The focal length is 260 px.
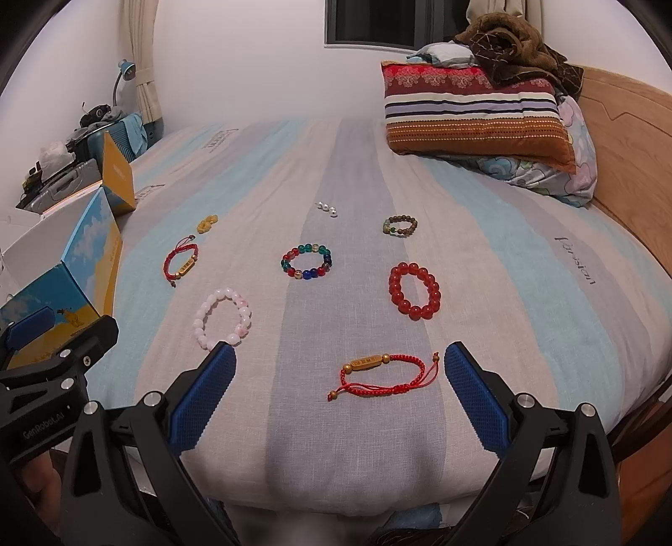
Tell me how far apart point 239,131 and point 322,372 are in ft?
3.818

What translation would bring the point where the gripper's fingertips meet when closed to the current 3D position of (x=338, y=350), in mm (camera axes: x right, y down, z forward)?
(-5, 35, 104)

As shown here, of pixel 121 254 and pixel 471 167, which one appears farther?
pixel 471 167

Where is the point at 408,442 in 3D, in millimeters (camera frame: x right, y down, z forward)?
(52, 133, 168)

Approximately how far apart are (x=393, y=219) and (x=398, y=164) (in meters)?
0.395

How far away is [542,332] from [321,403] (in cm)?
26.5

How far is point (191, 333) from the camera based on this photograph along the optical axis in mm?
234

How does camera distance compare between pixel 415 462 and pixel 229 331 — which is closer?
pixel 415 462

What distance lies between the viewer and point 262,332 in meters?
0.243

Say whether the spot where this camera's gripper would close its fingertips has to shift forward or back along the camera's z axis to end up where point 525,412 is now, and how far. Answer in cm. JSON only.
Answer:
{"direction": "back", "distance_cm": 7.3}

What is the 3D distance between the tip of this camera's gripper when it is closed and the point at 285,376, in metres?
0.109

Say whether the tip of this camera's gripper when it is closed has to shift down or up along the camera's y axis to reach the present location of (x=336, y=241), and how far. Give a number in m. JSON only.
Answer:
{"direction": "up", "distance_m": 0.081}

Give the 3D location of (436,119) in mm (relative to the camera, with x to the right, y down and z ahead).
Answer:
(302, -497, 687)

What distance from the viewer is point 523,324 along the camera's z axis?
0.821 feet

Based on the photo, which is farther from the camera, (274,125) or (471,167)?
(274,125)

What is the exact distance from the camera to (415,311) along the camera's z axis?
266 mm

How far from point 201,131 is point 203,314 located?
4.007 ft

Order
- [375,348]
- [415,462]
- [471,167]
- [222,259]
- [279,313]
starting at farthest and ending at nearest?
[471,167], [222,259], [279,313], [375,348], [415,462]

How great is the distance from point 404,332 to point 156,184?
0.797 metres

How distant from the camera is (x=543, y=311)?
0.858 feet

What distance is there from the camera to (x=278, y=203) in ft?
1.487

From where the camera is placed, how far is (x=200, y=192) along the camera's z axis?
518mm

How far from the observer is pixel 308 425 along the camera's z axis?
178mm

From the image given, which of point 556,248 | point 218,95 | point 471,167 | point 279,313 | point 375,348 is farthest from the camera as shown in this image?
point 218,95

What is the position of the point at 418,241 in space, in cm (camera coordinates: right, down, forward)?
(11.2, -4.8, 37.0)

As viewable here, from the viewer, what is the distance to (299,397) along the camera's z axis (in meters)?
0.196

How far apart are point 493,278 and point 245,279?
0.322 m
